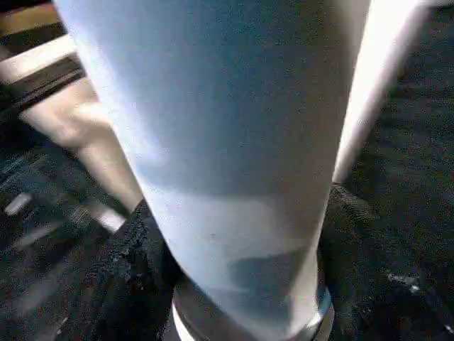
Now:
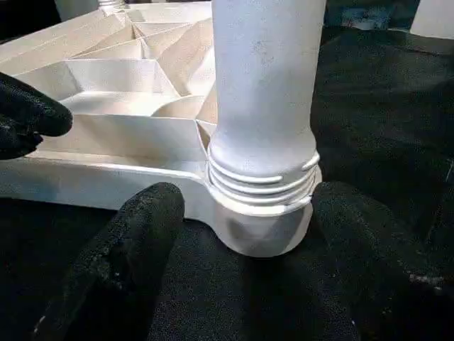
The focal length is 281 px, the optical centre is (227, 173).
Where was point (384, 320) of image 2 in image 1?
on the gripper
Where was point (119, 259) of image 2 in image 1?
on the gripper
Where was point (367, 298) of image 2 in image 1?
on the gripper
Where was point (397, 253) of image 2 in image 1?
on the gripper
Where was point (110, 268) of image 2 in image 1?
on the gripper
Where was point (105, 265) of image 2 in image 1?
on the gripper
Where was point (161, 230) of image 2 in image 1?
on the gripper
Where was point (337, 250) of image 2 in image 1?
on the gripper
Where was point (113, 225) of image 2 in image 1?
on the gripper
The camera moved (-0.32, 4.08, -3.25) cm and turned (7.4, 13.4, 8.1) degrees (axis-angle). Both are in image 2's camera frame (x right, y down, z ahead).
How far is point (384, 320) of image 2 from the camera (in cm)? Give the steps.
In image 1: it moves with the camera, so can't triangulate
Estimated depth ~ 6.3 cm
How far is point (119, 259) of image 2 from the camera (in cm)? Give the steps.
In image 1: it moves with the camera, so can't triangulate
Estimated depth ~ 6.8 cm
